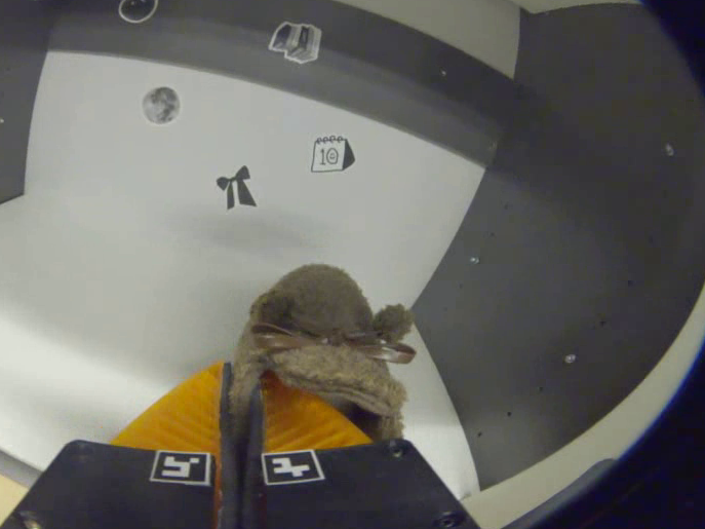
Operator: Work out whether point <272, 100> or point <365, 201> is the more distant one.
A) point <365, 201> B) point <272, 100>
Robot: A) point <365, 201>
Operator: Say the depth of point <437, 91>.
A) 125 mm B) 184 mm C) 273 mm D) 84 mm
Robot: C) 273 mm
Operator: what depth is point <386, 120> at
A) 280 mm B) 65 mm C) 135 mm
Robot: A) 280 mm
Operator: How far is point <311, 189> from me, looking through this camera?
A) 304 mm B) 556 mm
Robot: A) 304 mm
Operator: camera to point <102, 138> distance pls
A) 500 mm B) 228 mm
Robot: B) 228 mm
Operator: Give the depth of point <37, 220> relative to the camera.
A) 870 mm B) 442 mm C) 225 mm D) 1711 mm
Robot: C) 225 mm
